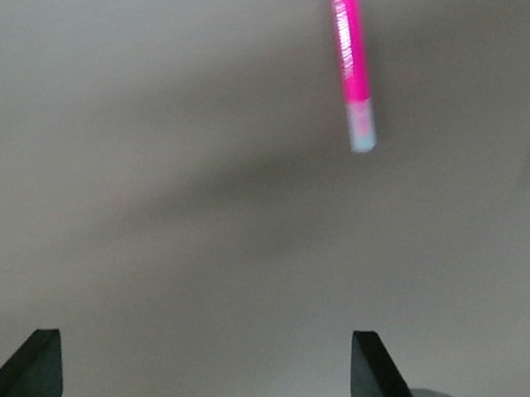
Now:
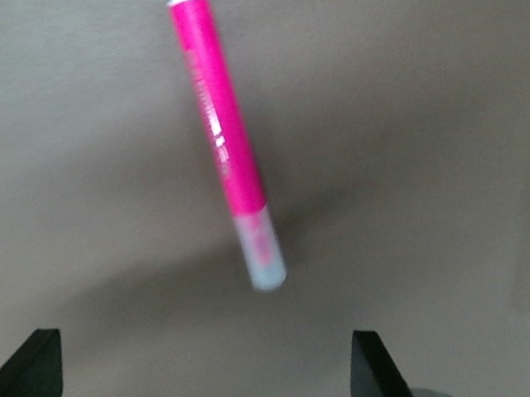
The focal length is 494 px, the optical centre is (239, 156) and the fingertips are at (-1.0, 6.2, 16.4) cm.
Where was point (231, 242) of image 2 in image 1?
[342, 119]
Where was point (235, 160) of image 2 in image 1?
[356, 66]
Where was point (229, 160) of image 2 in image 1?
[352, 66]
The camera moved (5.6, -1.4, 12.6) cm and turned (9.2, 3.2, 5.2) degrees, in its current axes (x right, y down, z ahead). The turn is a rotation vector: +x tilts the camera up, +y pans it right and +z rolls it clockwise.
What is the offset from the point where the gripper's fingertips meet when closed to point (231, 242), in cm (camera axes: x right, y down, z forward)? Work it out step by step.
Same point in image 1: (342, 119)
Lens distortion: small
Without the rotation = (342, 119) rotated by (-9.2, -3.2, -5.2) degrees = (313, 191)
Disparity in x = 313 − 231 = 82 px
Pixels from centre = 313 − 239 = 74 px
Depth = (focal length × move right − pixels from centre × move ahead) ÷ disparity = (494 × 5.6 − 74 × 12.6) ÷ 82 = (2766.4 − 932.4) ÷ 82 = 1834 ÷ 82 = 22.4 cm
Right of the camera = (x − centre x) × depth ÷ focal length = (231 − 239) × 22.4 ÷ 494 = -0.4 cm
Down from the camera = (y − centre y) × depth ÷ focal length = (242 − 156) × 22.4 ÷ 494 = 3.9 cm
Offset = (right, down, depth) − fingertips = (-0.4, 3.9, 22.4) − (-1.0, 6.2, 16.4) = (0.6, -2.3, 6.0) cm
Between the fingers? no
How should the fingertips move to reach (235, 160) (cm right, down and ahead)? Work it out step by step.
Same point in image 1: (356, 66)
Lens distortion: small
Without the rotation = (356, 66) rotated by (-9.2, -3.2, -5.2) degrees = (321, 138)
Disparity in x = 321 − 235 = 86 px
Pixels from centre = 321 − 239 = 82 px
Depth = (focal length × move right − pixels from centre × move ahead) ÷ disparity = (494 × 5.6 − 82 × 12.6) ÷ 86 = (2766.4 − 1033.2) ÷ 86 = 1733.2 ÷ 86 = 20.2 cm
Right of the camera = (x − centre x) × depth ÷ focal length = (235 − 239) × 20.2 ÷ 494 = -0.2 cm
Down from the camera = (y − centre y) × depth ÷ focal length = (160 − 156) × 20.2 ÷ 494 = 0.2 cm
Offset = (right, down, depth) − fingertips = (-0.2, 0.2, 20.2) − (-1.0, 6.2, 16.4) = (0.8, -6.0, 3.8) cm
Between the fingers? no
